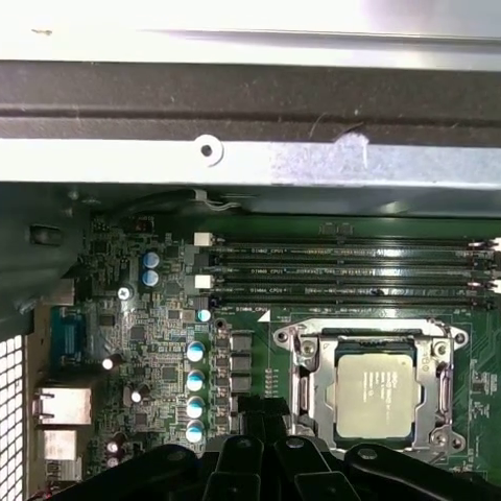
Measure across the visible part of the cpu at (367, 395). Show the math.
Actual span ≈ 4.3 cm
Endpoints: (335, 395), (418, 395)
Apparent span = 418 − 335 = 83 px
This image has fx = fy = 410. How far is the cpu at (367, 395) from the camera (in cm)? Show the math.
Distance = focal length × actual span ÷ apparent span = 410 × 4.3 ÷ 83 = 21.2 cm
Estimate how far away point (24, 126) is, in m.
0.064
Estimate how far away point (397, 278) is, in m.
0.214
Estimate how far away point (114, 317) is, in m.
0.213
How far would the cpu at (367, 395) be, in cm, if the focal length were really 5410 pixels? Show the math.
Distance = focal length × actual span ÷ apparent span = 5410 × 4.3 ÷ 83 = 280.3 cm
